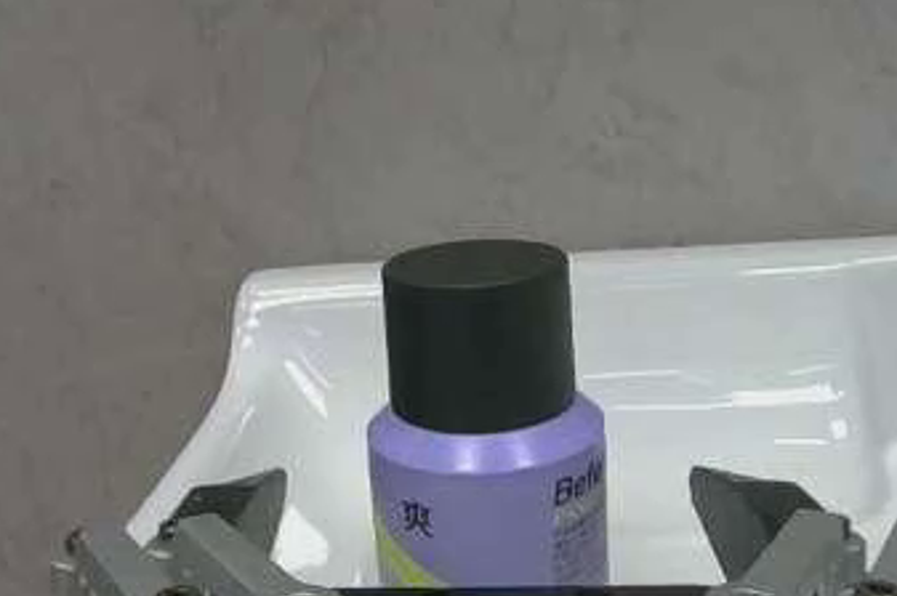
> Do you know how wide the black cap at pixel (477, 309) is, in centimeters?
Maybe 3.3 cm.
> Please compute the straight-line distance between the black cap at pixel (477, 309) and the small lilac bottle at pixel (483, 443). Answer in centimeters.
Around 2.3 cm, point to point.
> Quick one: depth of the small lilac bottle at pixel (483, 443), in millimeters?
182 mm.
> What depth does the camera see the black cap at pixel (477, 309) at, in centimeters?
Estimated at 18.1 cm.
